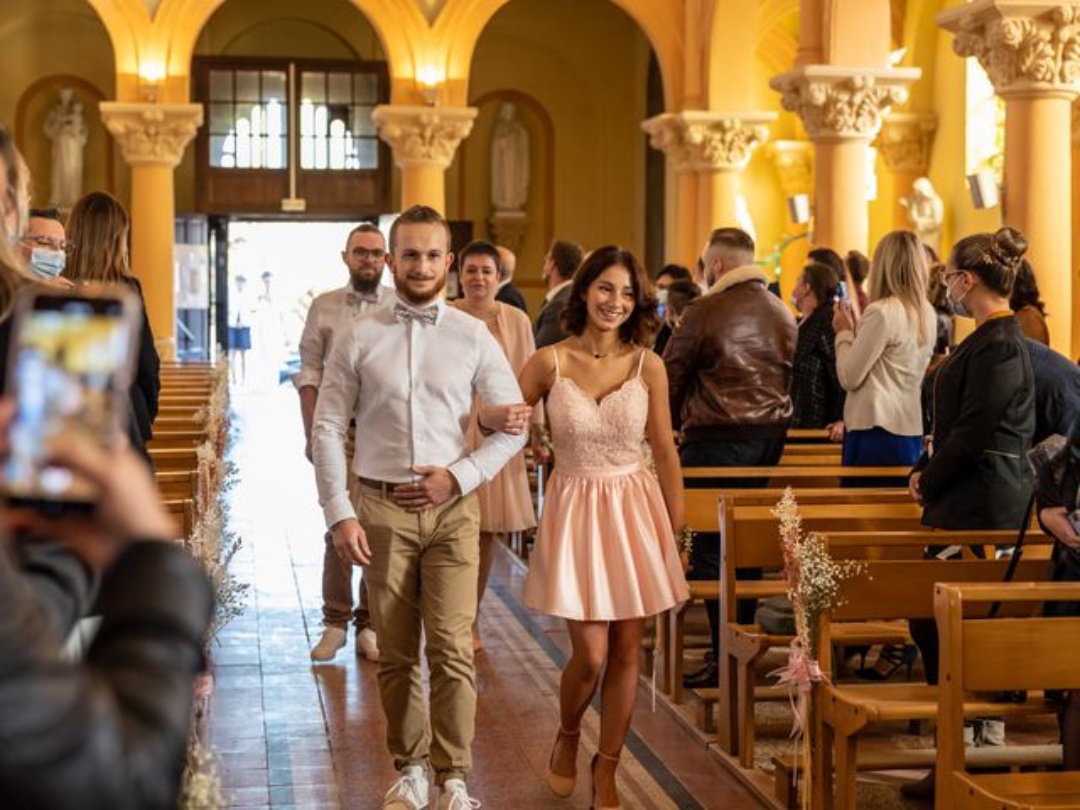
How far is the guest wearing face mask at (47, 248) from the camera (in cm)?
547.9
